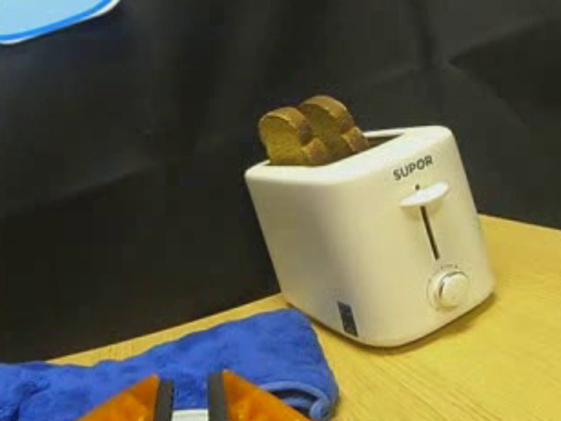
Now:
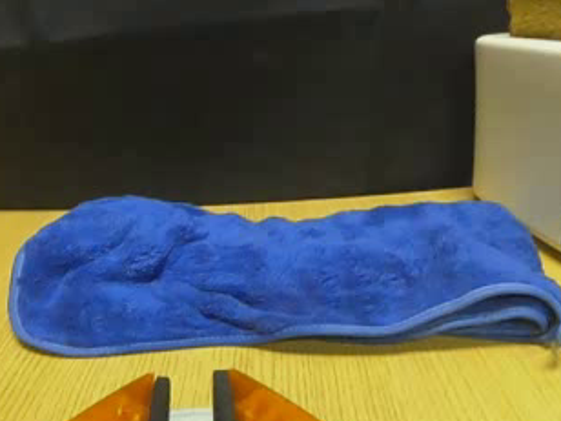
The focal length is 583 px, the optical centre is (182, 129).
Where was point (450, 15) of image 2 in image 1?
[224, 152]
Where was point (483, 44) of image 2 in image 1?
[248, 176]
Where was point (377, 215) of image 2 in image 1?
[184, 343]
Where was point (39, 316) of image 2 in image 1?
out of view
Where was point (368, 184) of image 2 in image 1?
[195, 309]
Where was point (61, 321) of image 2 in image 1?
out of view
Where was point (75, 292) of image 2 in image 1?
out of view
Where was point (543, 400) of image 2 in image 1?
out of view
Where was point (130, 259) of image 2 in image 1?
out of view
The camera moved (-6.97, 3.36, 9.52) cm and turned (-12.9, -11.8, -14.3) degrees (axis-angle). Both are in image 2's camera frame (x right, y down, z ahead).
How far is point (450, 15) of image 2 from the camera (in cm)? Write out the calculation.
Same point in image 1: (224, 152)
Lens distortion: too large to triangulate
Depth ≈ 47.0 cm
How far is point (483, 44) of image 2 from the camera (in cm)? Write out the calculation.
Same point in image 1: (248, 176)
Lens distortion: too large to triangulate
Depth ≈ 42.3 cm
